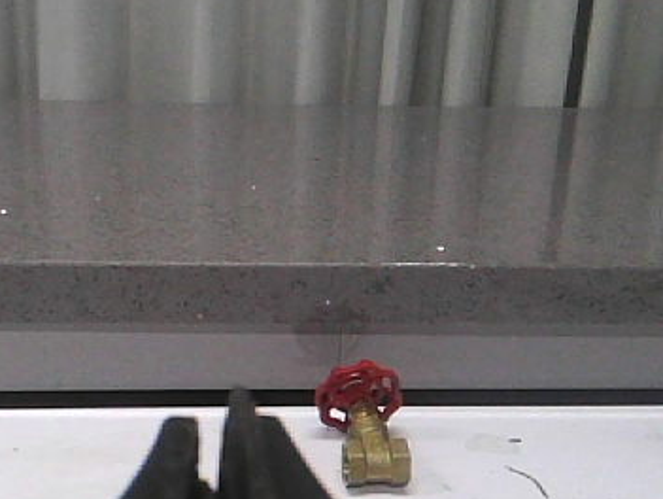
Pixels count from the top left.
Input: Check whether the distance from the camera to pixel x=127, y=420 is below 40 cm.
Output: no
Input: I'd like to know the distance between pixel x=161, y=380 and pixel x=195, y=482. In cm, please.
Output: 48.7 cm
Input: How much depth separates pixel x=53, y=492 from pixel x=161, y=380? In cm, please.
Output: 10.6 cm
